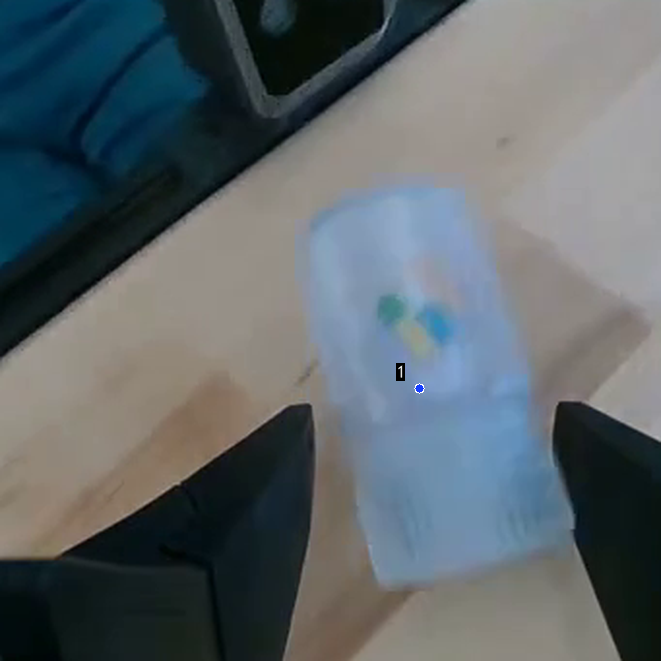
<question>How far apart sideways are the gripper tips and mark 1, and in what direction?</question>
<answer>5 millimeters left</answer>
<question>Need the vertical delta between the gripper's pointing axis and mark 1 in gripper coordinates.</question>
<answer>10 millimeters up</answer>
